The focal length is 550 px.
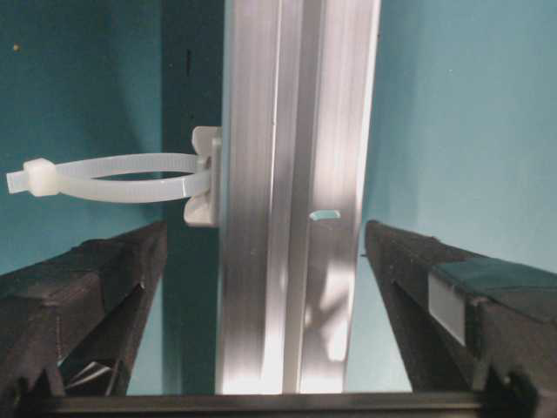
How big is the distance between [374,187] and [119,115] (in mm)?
79

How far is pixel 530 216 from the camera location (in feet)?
0.565

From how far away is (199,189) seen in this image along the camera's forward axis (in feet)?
0.368

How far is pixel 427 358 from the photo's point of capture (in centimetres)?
11.6

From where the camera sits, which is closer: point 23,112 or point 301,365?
point 301,365

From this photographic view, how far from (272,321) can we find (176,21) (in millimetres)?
90

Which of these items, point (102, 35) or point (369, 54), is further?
point (102, 35)

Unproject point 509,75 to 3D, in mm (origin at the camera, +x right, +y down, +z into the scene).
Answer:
(71, -38, 161)

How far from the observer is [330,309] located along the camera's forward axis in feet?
0.375

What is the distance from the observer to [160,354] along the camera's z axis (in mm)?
180

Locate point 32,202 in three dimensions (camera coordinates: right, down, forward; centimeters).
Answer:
(-7.2, -0.1, 16.9)

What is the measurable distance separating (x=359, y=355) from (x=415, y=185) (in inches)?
2.35

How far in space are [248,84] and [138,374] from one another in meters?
0.116

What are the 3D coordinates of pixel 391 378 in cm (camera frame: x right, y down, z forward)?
(4.1, 5.8, 18.6)

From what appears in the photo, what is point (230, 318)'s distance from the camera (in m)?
0.112

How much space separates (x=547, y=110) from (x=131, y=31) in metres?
0.124

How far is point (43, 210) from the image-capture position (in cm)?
16.9

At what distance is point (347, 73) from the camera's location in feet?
0.338

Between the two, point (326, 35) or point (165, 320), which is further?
point (165, 320)

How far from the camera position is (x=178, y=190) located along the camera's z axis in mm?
109
